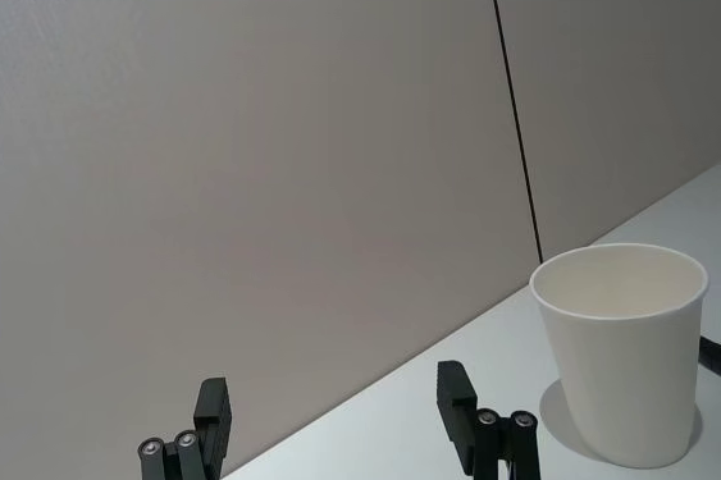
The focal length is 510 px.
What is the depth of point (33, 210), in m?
0.305
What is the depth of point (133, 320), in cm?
34.1
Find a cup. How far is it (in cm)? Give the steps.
Position in the image: (620, 304)
Edges: (600, 454), (623, 243)
Apparent size = sqrt((623 - 600)^2 + (454 - 243)^2) = 212 px
Physical size ≈ 13.0 cm
Depth = focal length * physical size / apparent size = 510 * 13.0 / 212 = 31.3 cm
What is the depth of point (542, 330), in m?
0.437
